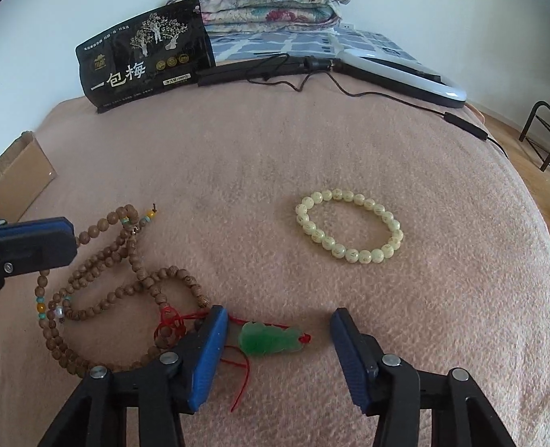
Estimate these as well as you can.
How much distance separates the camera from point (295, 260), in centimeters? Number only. 13.7
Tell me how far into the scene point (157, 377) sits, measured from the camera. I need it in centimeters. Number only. 6.2
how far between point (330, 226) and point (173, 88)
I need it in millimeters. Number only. 363
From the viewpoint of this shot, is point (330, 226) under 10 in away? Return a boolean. true
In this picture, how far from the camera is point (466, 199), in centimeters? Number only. 16.4
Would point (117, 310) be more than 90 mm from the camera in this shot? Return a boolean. true
